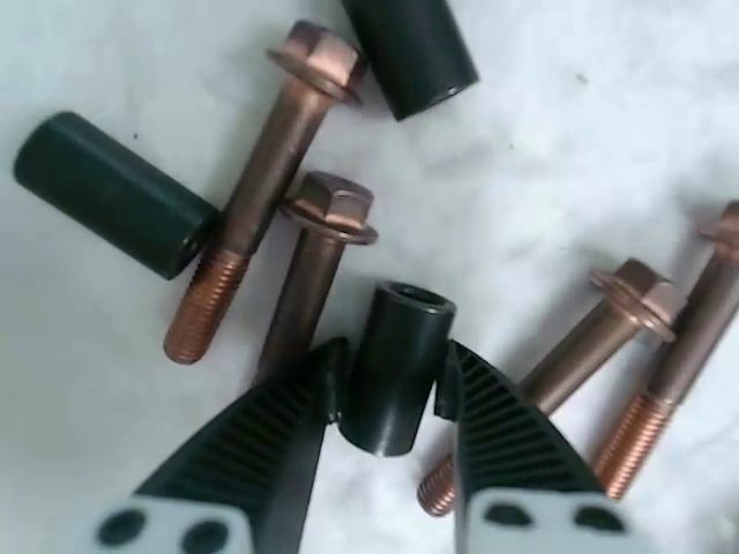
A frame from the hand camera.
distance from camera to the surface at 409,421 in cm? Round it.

From the viewpoint of this photo, the surface at 409,421 is 13 cm away.

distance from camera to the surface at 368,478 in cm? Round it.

From the viewpoint of this photo, the surface at 368,478 is 14 cm away.

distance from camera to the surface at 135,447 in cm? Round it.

From the viewpoint of this photo, the surface at 135,447 is 14 cm away.

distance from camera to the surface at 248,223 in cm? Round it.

From the viewpoint of this photo, the surface at 248,223 is 12 cm away.

